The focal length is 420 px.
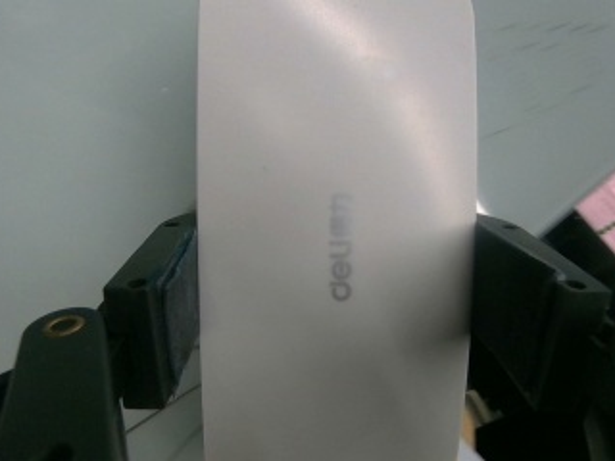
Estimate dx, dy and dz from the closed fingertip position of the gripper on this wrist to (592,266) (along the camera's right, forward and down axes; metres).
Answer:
(0.982, 1.341, 0.117)

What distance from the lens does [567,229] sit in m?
1.462

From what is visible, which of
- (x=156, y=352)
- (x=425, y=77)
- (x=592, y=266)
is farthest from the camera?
(x=592, y=266)

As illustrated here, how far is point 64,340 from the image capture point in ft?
0.204

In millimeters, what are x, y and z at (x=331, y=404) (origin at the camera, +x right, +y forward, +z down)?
(5, 95, 40)

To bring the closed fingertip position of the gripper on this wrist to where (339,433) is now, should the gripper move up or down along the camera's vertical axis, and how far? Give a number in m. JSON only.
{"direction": "down", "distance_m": 0.040}

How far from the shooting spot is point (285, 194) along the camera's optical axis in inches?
3.54

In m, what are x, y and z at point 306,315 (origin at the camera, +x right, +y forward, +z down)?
(0.000, 0.093, 0.019)

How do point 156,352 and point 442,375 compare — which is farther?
point 442,375

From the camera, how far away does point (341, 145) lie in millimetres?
90

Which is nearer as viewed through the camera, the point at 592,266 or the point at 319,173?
the point at 319,173

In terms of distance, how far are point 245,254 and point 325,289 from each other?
1.9 cm

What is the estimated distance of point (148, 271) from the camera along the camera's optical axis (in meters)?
0.073

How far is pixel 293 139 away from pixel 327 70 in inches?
0.65

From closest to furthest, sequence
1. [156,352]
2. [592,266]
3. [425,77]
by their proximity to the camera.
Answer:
[156,352]
[425,77]
[592,266]

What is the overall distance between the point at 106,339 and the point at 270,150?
1.89 inches

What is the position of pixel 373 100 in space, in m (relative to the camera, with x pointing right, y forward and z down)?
(0.014, 0.090, -0.028)

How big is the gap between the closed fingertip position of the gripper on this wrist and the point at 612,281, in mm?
1666

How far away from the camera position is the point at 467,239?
94 mm

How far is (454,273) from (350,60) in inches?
2.05

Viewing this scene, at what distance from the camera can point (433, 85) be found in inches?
3.60

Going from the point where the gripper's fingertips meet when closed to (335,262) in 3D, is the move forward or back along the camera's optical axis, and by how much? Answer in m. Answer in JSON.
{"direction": "back", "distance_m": 0.021}

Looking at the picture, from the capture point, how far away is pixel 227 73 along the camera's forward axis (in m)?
0.088

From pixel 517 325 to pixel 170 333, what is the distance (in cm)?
6.5

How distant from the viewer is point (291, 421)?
0.313ft
